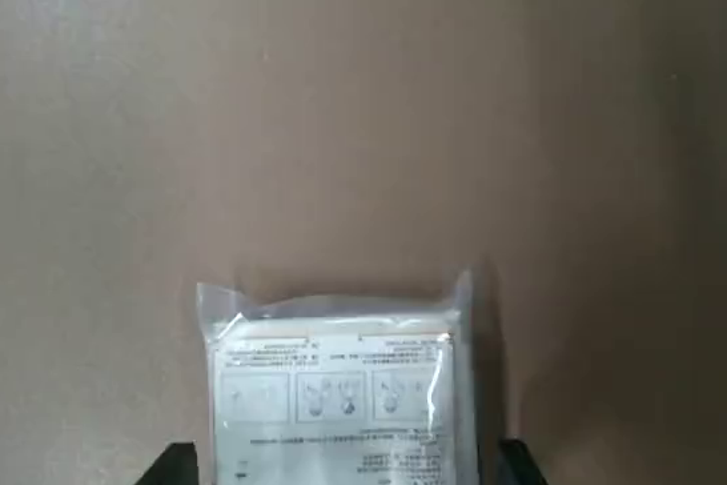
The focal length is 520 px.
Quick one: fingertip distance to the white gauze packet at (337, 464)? Straight-line range from the fingertips to the white gauze packet at (337, 464): 1.7 centimetres.
